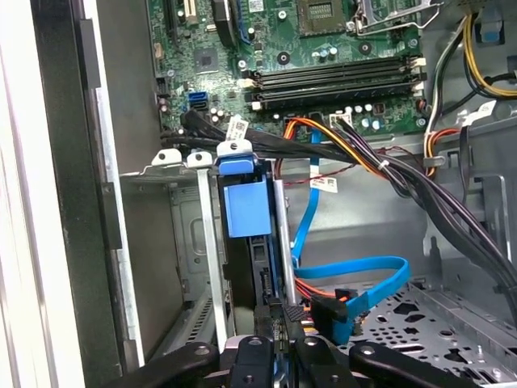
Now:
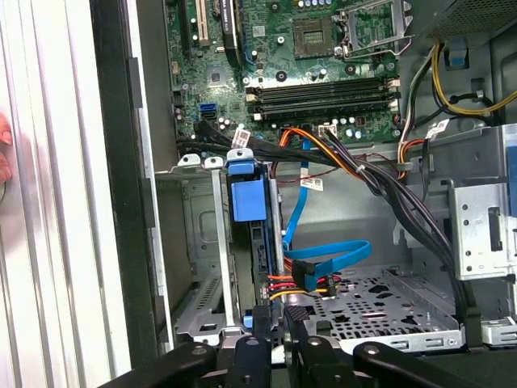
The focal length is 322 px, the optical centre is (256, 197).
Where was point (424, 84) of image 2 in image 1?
[452, 64]
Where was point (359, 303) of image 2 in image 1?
[386, 329]
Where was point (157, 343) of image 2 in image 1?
out of view
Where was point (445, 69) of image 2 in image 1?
[477, 46]
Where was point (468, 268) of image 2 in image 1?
out of view
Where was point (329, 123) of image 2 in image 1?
[342, 111]
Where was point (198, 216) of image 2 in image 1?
[189, 224]
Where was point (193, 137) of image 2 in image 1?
[181, 131]
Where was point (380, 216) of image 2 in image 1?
[402, 219]
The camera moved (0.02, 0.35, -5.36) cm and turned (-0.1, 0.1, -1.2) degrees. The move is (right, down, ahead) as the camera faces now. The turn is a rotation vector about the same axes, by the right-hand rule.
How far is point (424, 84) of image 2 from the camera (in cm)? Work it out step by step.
Match in image 1: (452, 64)
Lens distortion: small
Without the rotation = (452, 64) rotated by (0.1, -0.1, 1.2) degrees = (454, 68)
Disparity in x = 454 - 424 = 30 px
Pixels from centre = 454 - 256 = 198 px
Depth = (focal length * move right - pixels from centre * move ahead) / disparity = (322 * 0.02 - 198 * (-5.36)) / 30 = (6.44 - (-1061.28)) / 30 = 1067.72 / 30 = 35.6 cm
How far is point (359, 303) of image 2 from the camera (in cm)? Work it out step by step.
Match in image 1: (386, 329)
Lens distortion: small
Without the rotation = (386, 329) rotated by (0.1, -0.1, 1.2) degrees = (382, 331)
Disparity in y = 331 - 303 = 28 px
Pixels from centre = 331 - 197 = 134 px
Depth = (focal length * move down - pixels from centre * move ahead) / disparity = (322 * 0.35 - 134 * (-5.36)) / 28 = (112.7 - (-718.24)) / 28 = 830.94 / 28 = 29.7 cm
